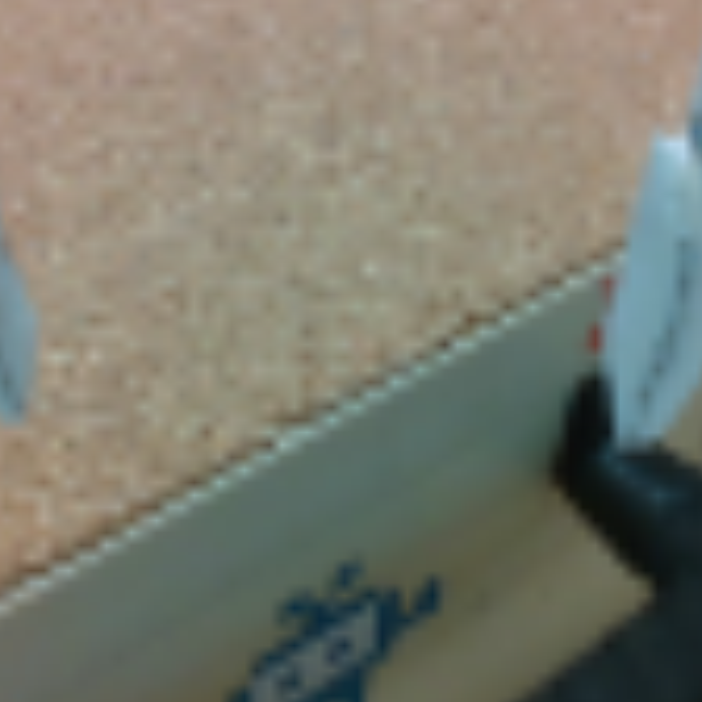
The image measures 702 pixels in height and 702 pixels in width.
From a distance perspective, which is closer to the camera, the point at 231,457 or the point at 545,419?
the point at 231,457

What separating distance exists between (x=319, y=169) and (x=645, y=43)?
0.109 m

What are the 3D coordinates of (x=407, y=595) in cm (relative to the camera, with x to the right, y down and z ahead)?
(1.5, 6.4, 34.5)

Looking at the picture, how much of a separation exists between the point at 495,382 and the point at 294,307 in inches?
2.00

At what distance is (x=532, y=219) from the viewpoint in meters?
0.316

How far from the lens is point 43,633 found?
25.3 cm

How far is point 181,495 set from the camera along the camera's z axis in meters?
0.261

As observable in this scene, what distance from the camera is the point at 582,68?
36.4 centimetres

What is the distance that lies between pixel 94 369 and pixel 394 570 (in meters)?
0.098

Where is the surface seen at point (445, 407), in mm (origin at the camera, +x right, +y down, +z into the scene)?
(21, 13, 299)

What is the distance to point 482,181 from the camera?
0.326 m

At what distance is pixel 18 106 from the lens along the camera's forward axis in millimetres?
346

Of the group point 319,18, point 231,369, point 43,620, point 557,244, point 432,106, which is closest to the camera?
point 43,620

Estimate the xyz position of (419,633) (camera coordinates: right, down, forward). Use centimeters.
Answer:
(1.9, 7.8, 36.3)

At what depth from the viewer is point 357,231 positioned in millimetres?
313

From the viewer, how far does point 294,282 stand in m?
0.300

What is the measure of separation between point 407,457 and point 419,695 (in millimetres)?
115

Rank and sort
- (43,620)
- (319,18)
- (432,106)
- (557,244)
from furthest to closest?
(319,18)
(432,106)
(557,244)
(43,620)

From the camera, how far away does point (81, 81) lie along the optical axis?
35.5 cm

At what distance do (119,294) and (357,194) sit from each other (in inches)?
2.56

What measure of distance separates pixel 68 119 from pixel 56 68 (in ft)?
0.077

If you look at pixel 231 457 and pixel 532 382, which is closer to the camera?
pixel 231 457

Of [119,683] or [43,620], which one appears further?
[119,683]
